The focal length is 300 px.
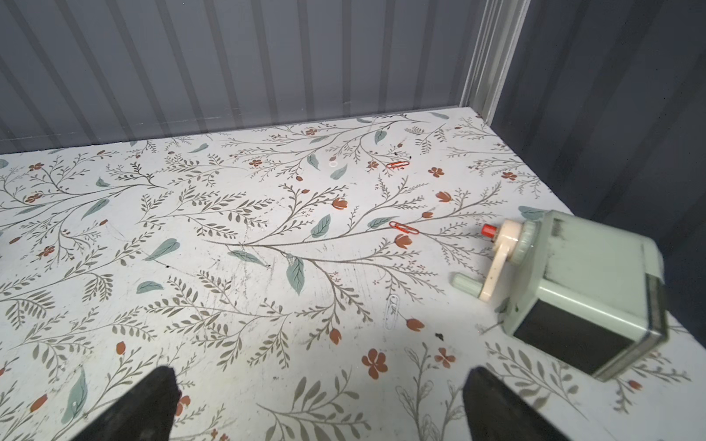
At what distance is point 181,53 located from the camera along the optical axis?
36.6 cm

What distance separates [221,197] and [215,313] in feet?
0.43

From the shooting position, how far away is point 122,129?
1.350 ft

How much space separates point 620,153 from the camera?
297 millimetres

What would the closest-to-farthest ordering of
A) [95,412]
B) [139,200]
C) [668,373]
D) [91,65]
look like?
[95,412] < [668,373] < [139,200] < [91,65]

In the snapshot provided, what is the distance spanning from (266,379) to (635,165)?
347 millimetres

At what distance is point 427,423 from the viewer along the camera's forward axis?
17.7cm

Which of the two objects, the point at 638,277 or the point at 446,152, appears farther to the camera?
the point at 446,152

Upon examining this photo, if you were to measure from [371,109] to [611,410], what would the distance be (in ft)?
1.31

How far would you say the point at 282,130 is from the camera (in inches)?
15.91

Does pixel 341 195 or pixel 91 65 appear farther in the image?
pixel 91 65

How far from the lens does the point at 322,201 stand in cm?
30.5

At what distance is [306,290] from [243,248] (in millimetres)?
73

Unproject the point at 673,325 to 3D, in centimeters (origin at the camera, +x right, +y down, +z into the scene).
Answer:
(21.3, 6.5, 22.4)

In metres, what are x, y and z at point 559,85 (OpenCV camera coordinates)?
(0.226, -0.140, 0.351)

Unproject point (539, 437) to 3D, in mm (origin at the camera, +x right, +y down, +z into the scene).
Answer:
(40, 44, 70)

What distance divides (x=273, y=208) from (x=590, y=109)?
33.1cm

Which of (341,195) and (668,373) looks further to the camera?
(341,195)

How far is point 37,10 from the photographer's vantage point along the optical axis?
308 mm

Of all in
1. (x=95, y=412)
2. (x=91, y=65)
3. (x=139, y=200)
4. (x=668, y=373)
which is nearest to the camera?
(x=95, y=412)

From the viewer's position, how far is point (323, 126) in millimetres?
410

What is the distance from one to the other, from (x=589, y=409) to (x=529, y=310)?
6.0cm

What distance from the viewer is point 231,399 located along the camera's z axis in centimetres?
17.9
